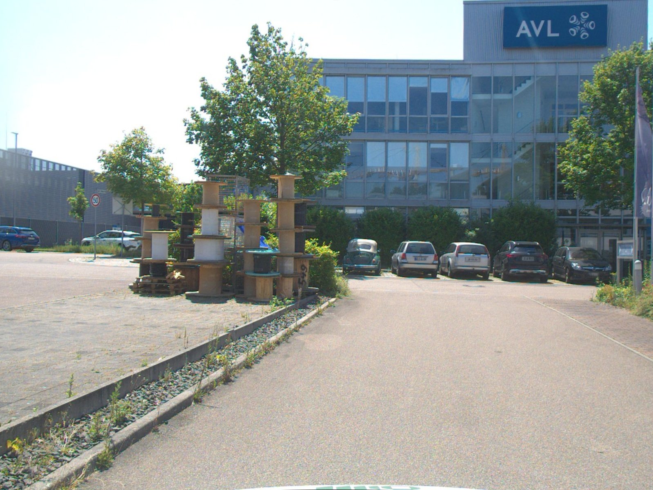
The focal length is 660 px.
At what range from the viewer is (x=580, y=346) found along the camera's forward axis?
32.8 ft

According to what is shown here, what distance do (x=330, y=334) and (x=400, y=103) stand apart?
29.5 meters

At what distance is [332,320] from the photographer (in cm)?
1311

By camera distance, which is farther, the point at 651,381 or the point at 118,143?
the point at 118,143

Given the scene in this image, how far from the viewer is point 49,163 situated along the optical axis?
238ft

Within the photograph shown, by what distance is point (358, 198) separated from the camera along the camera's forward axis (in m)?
38.0

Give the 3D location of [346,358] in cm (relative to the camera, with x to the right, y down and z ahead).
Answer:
(27, 145, 889)

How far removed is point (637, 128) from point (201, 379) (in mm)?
16214

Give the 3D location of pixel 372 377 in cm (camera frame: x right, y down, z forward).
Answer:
(53, 146, 766)

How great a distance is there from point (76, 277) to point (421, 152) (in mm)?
22618

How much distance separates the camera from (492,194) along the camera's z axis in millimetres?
43265

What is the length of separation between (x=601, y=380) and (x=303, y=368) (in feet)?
11.4

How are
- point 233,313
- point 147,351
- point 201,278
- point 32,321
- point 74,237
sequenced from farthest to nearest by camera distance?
point 74,237, point 201,278, point 233,313, point 32,321, point 147,351

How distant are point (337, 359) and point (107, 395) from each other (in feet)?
12.1

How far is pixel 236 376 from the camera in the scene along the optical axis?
7489 mm

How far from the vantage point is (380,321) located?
1282cm

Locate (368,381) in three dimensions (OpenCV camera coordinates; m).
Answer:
(0.47, 1.47, 7.41)

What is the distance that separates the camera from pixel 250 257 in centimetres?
1577

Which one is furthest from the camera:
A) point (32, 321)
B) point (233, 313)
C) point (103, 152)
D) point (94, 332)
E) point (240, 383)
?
point (103, 152)

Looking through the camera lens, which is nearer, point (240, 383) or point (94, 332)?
point (240, 383)

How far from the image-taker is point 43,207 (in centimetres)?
7139

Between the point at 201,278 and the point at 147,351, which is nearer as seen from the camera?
the point at 147,351

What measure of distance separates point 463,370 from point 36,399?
4.83 m
